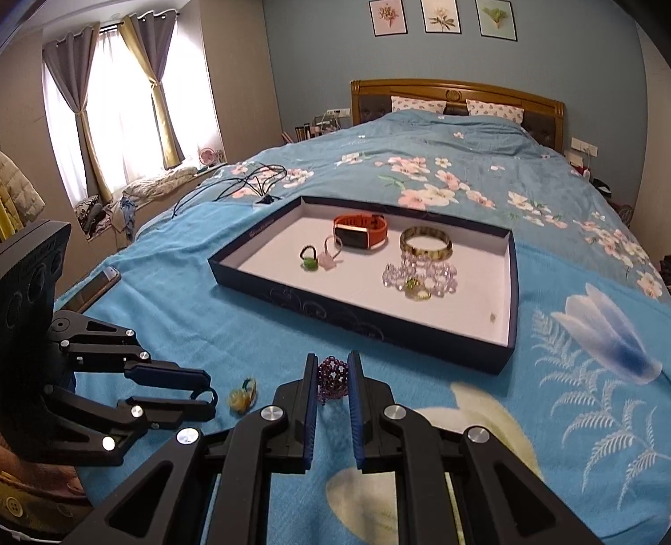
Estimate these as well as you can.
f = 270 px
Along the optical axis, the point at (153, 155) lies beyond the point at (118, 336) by 1829 millimeters.
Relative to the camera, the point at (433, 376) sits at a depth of 175 millimeters.
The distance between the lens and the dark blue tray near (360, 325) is 207 millimeters.
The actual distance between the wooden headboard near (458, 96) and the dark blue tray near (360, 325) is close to 2218 millimeters.
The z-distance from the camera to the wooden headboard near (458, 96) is 1635 millimeters.
